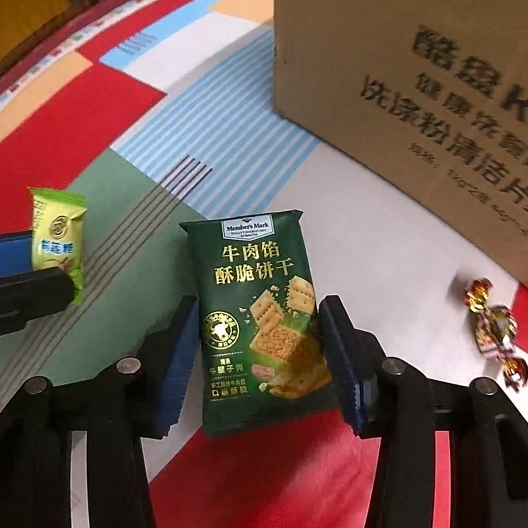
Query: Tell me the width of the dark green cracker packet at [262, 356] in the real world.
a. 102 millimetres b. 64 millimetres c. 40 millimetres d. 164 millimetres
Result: c. 40 millimetres
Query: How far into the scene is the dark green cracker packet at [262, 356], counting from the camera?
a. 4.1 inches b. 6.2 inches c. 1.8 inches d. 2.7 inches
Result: a. 4.1 inches
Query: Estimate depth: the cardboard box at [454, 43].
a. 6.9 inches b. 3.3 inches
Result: b. 3.3 inches
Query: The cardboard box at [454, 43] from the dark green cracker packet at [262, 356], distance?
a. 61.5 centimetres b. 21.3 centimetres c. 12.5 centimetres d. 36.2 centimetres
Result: c. 12.5 centimetres
